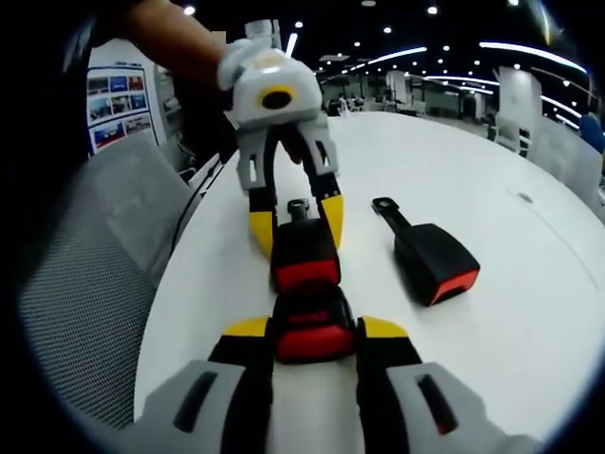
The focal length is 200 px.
Question: What depth does the camera see the point at <323, 67> at? (Unit: millimeters) Digits only.
Answer: 4755

Question: Camera-to-point at <385, 216> range? (Unit: millimeters) Digits only.
Answer: 215

Question: depth from camera for the point at <390, 192>
(Unit: millimeters) Digits only.
Answer: 263

Question: Tell me: the point at <450, 164> or the point at <310, 341>, which is nearer the camera?
Answer: point at <310, 341>

Question: How much farther off is the point at <453, 139> than the point at <263, 140>? (Unit: millimeters) Digits only.
Answer: 370

Question: Distance, the point at <453, 139> to the point at <263, 140>? (Unit: millimeters) Digits only.
Answer: 737

Question: What's the straight distance from the point at <450, 164> over to the point at <310, 341>? (Unit: millimeters) Digits only.
Answer: 456

